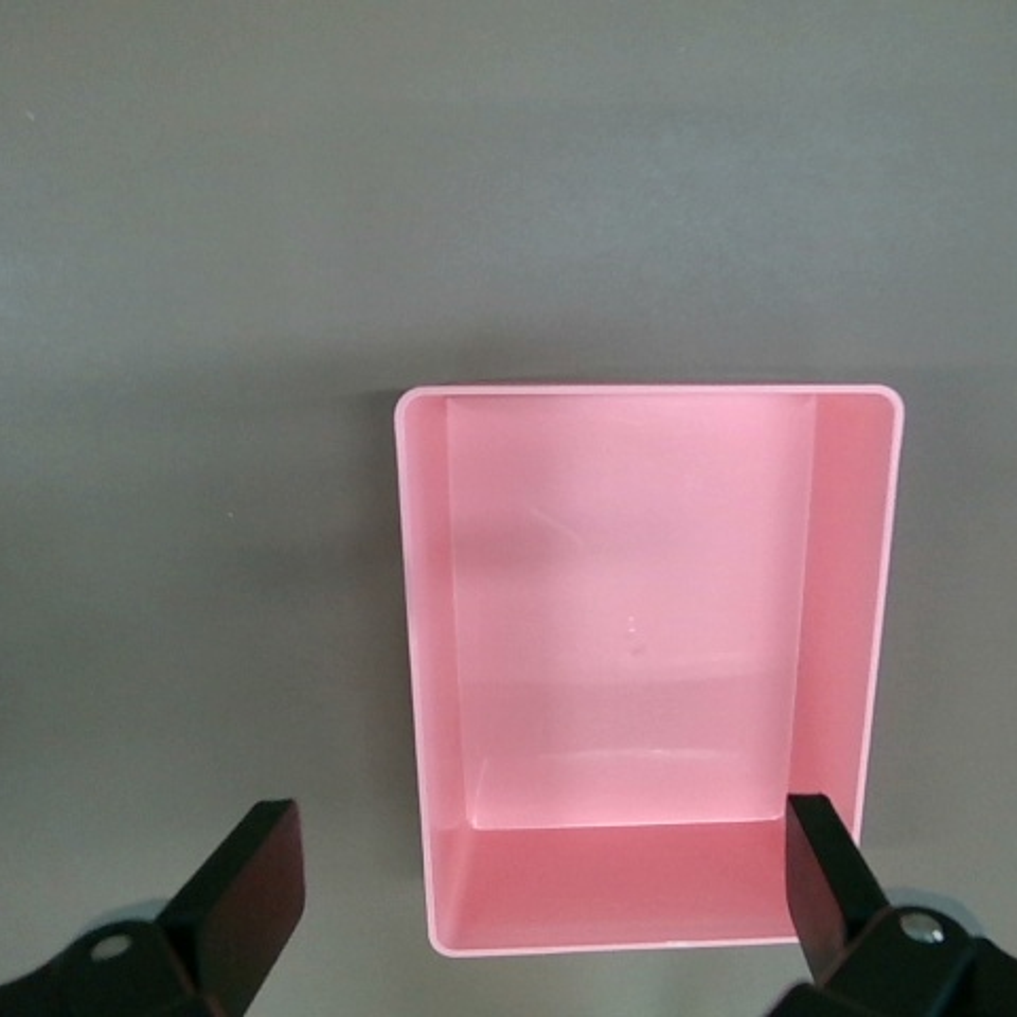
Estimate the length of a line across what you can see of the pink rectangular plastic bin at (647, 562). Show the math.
Actual size ≈ 32.3 cm
Edge pixels: (649, 386), (649, 946)
Size in the image = 946 - 386 = 560 px
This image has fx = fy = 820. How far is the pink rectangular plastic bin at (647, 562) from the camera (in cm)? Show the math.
Depth = focal length × actual size / size in the image = 820 × 32.3 / 560 = 47.3 cm
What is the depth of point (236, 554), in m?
0.491
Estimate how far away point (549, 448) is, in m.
0.485
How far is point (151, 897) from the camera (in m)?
0.552
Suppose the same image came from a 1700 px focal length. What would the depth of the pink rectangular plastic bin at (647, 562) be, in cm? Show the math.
Depth = focal length × actual size / size in the image = 1700 × 32.3 / 560 = 98.1 cm
